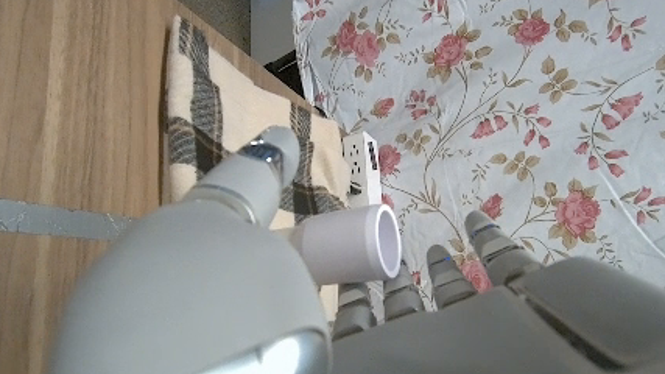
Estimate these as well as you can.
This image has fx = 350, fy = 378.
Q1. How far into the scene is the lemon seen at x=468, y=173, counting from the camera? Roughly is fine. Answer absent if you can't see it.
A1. absent

Q2. distance from camera to the spot at pixel x=598, y=134? Roughly is fine.
A2. The spot at pixel x=598, y=134 lies at roughly 495 millimeters from the camera.

